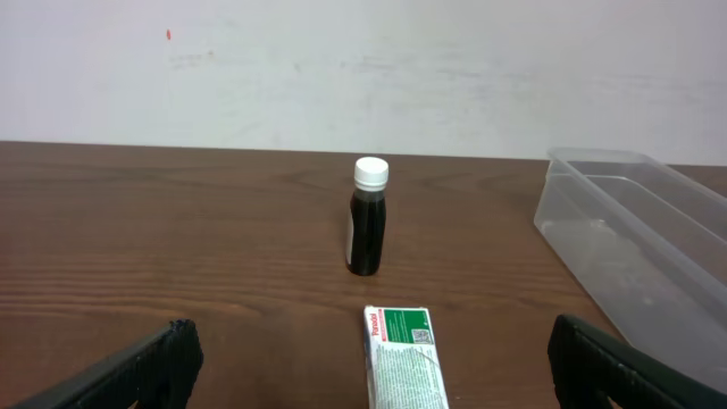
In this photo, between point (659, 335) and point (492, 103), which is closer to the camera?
point (659, 335)

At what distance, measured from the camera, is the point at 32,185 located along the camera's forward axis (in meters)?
0.47

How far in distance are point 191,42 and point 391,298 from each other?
17.75 inches

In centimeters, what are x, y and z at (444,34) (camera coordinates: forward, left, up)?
(53.9, -11.5, 25.0)

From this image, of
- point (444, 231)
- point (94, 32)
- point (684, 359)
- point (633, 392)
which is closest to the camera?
point (633, 392)

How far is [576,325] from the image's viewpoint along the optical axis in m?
0.09

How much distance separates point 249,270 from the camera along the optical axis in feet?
1.19

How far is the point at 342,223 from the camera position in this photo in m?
0.45

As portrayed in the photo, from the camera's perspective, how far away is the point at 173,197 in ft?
1.54

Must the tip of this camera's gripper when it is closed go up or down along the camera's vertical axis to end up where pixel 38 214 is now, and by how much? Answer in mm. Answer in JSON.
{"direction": "up", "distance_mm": 24}

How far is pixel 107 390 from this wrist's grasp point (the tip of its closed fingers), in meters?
0.05

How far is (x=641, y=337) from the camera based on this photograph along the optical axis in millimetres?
308

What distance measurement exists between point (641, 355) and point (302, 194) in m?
0.45

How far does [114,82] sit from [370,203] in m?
0.46

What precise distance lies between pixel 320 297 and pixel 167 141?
0.42 metres

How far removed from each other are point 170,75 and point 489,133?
50.9 centimetres

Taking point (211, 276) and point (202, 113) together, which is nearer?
point (211, 276)

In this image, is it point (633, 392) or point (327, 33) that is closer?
point (633, 392)

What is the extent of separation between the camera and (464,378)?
0.917 ft

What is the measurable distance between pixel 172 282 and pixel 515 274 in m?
0.34

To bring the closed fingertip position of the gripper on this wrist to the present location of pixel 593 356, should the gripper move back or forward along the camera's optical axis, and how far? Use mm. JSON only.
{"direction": "back", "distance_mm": 19}

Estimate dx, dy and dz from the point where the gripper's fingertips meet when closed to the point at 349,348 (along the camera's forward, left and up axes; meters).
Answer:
(0.200, 0.013, -0.081)

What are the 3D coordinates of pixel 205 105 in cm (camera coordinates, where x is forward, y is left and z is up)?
(56.4, 24.8, 15.4)

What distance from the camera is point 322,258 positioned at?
15.27 inches

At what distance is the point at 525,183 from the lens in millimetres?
580

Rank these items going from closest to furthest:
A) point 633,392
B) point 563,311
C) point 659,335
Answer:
point 633,392, point 659,335, point 563,311

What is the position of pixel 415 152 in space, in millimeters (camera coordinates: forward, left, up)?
(635, -84, 90)
